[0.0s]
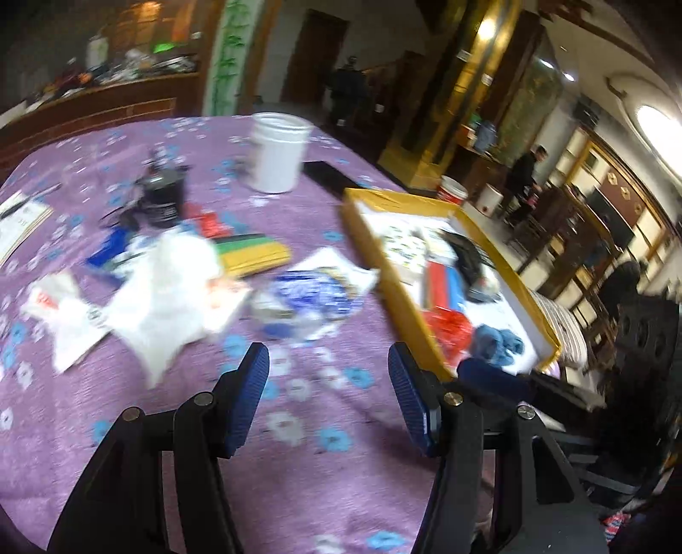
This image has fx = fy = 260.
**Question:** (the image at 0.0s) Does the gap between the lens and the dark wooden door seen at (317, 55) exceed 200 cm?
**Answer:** Yep

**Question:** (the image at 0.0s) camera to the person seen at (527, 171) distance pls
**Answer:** 254.2 cm

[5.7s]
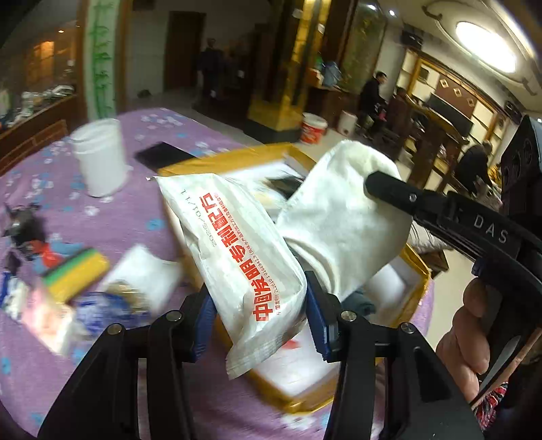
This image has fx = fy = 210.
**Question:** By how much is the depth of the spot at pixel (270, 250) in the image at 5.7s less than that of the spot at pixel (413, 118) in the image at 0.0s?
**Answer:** 175.1 cm

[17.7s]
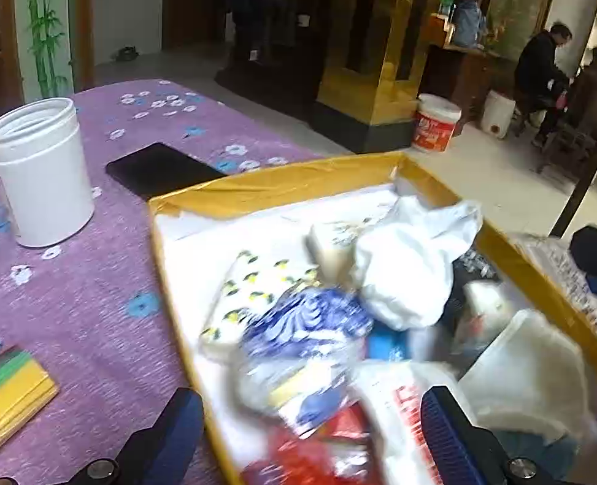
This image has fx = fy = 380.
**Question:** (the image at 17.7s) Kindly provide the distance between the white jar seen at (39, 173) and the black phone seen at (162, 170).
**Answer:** 14.2 cm

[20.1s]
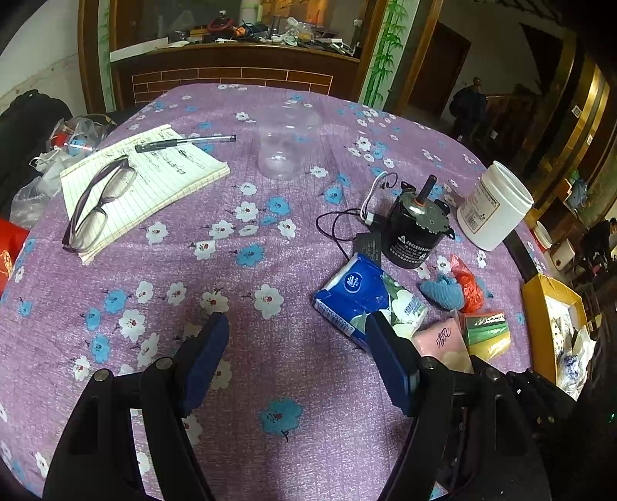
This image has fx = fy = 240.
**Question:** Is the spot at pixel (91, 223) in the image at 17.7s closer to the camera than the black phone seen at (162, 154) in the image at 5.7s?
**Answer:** Yep

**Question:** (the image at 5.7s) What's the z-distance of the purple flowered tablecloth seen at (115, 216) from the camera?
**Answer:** 24.4 cm

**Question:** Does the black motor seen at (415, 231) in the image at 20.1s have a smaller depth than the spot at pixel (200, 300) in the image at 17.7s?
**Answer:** Yep

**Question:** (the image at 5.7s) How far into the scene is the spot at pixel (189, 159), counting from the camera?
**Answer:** 35.7 cm

